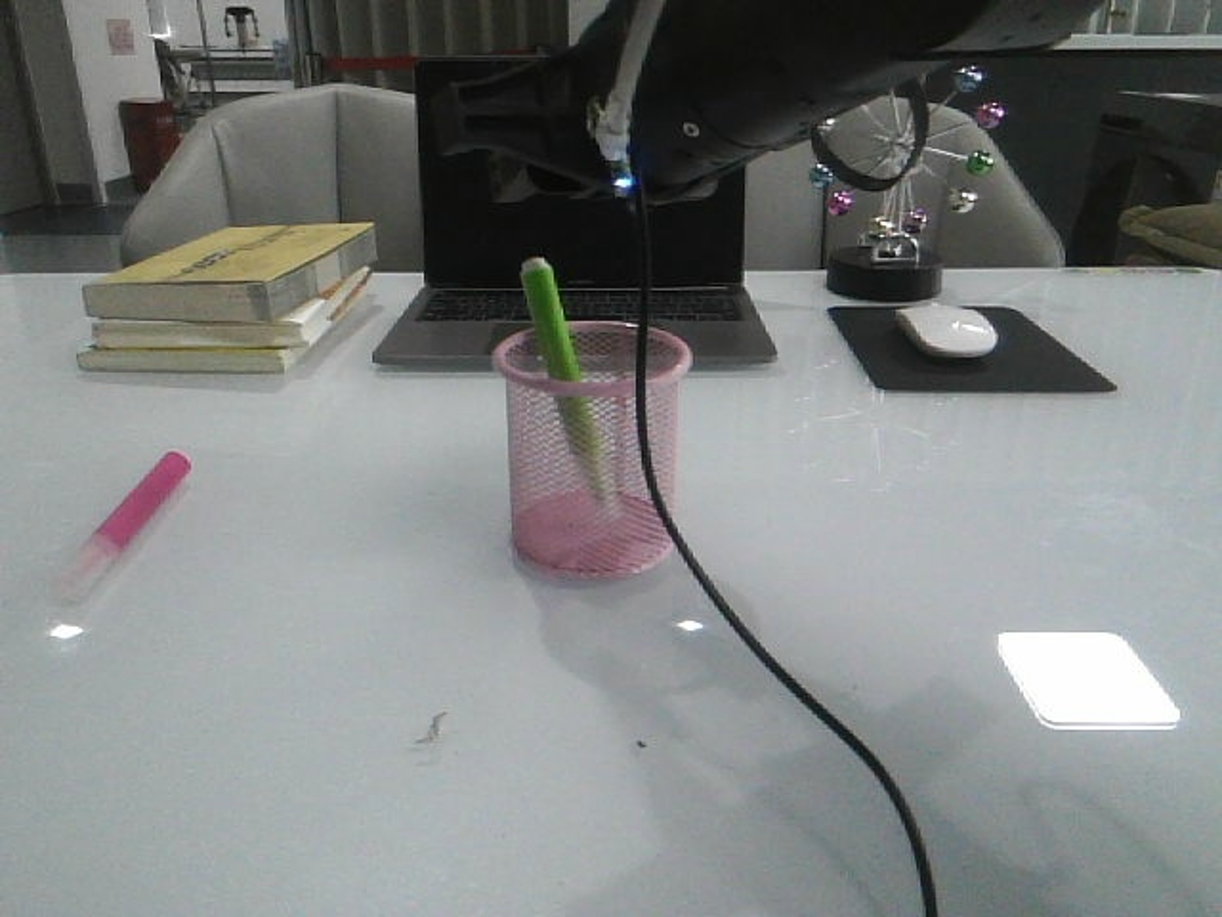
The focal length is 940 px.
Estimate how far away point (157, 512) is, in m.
0.486
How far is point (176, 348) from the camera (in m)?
0.700
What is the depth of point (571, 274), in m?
0.886
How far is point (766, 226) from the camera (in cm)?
111.9
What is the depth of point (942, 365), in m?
0.685
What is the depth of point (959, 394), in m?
0.648
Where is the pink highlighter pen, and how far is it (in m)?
(130, 520), 0.463 m
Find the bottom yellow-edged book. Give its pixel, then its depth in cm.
(94, 358), 69.7 cm
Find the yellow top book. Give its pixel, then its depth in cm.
(170, 276), 72.6 cm
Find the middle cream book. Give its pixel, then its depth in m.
(296, 325), 0.698 m
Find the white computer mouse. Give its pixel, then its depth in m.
(936, 329), 0.703 m
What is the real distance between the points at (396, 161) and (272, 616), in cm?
94.2
